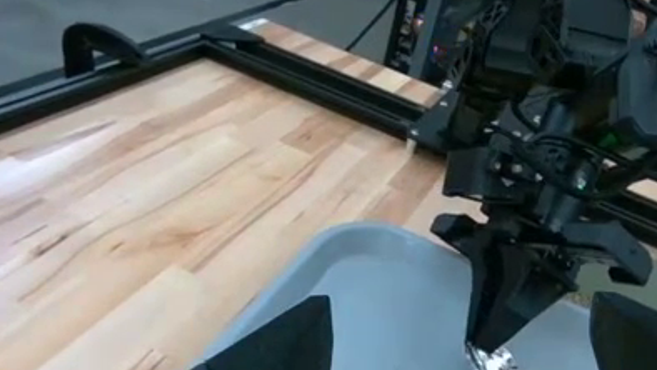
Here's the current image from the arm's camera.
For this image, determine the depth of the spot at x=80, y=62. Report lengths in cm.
approx. 70.3 centimeters

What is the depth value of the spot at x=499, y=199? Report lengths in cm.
approx. 35.2 centimeters

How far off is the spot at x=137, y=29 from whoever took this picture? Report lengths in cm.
approx. 304.1 centimeters

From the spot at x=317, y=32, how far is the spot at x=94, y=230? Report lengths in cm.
approx. 313.2 centimeters

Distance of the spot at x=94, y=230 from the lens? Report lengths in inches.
approx. 18.4 inches

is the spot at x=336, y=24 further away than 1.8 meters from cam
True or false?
true

